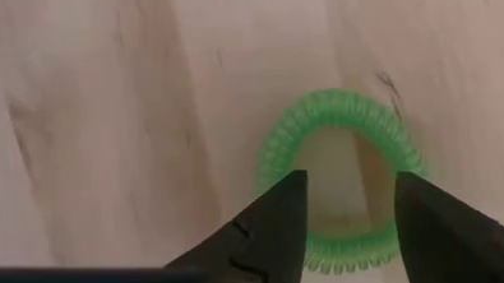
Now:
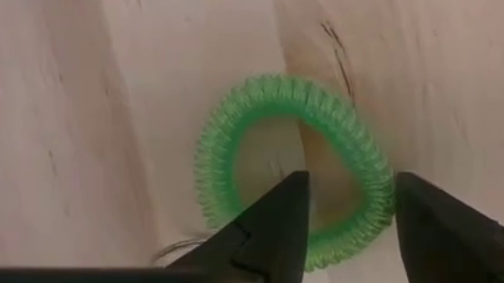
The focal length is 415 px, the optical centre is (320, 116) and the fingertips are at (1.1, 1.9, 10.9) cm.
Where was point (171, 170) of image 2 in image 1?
[241, 194]
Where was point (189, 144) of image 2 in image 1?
[254, 164]
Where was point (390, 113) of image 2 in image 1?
[437, 146]
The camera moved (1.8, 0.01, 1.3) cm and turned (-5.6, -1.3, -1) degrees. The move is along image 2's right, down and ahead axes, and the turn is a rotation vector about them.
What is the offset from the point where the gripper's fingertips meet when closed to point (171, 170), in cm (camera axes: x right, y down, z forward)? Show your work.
Match in image 1: (241, 194)
Lens distortion: small
With the camera's turn undone = (241, 194) rotated by (5.6, 1.3, 1) degrees = (251, 151)
Parallax in x = 251 - 171 = 80 px
Pixels from centre = 251 - 320 = -69 px
Depth = (focal length × move right - pixels from centre × move ahead) / parallax = (415 × 1.8 - (-69) × 1.3) / 80 = (747 - (-89.7)) / 80 = 836.7 / 80 = 10.5 cm
Right of the camera = (x - centre x) × depth / focal length = (171 - 320) × 10.5 / 415 = -3.8 cm
Down from the camera = (y - centre y) × depth / focal length = (170 - 116) × 10.5 / 415 = 1.4 cm
From the fingertips = (right, down, depth) - fingertips = (-3.8, 1.4, 10.5) - (1.1, 1.9, 10.9) = (-4.9, -0.5, -0.4) cm
Is that point where the fingertips would close? maybe
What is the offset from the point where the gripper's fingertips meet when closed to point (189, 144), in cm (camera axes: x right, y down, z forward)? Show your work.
Match in image 1: (254, 164)
Lens distortion: small
With the camera's turn undone = (254, 164) rotated by (5.6, 1.3, 1) degrees = (264, 122)
Parallax in x = 264 - 189 = 75 px
Pixels from centre = 264 - 320 = -56 px
Depth = (focal length × move right - pixels from centre × move ahead) / parallax = (415 × 1.8 - (-56) × 1.3) / 75 = (747 - (-72.8)) / 75 = 819.8 / 75 = 10.9 cm
Right of the camera = (x - centre x) × depth / focal length = (189 - 320) × 10.9 / 415 = -3.4 cm
Down from the camera = (y - centre y) × depth / focal length = (144 - 116) × 10.9 / 415 = 0.7 cm
From the fingertips = (right, down, depth) - fingertips = (-3.4, 0.7, 10.9) - (1.1, 1.9, 10.9) = (-4.5, -1.2, 0.0) cm
Is that point where the fingertips would close? maybe
